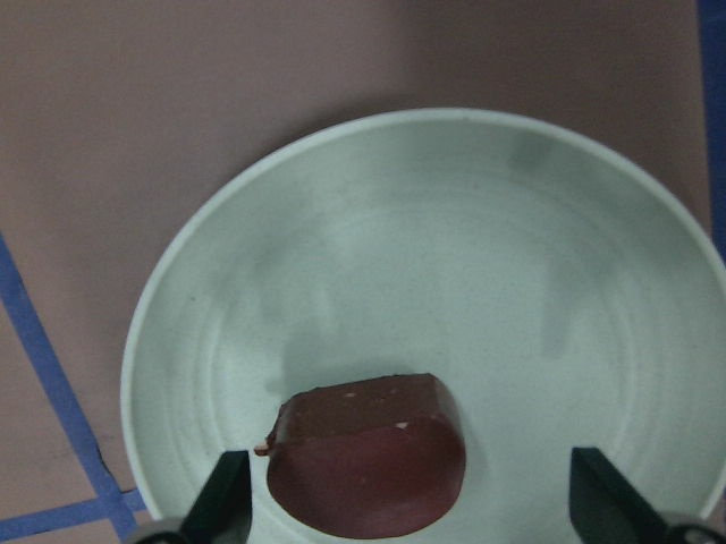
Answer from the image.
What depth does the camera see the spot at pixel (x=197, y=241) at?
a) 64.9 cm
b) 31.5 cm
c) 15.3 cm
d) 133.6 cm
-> c)
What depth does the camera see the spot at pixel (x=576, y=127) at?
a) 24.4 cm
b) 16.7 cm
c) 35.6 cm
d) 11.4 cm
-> b)
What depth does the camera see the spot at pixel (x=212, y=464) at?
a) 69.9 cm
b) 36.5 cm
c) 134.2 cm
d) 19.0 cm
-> d)
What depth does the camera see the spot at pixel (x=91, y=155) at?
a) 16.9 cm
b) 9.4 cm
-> a)
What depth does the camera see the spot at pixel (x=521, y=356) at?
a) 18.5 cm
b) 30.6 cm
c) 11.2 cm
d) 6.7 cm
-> a)
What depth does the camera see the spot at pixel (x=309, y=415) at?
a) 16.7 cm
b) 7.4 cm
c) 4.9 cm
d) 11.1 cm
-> a)
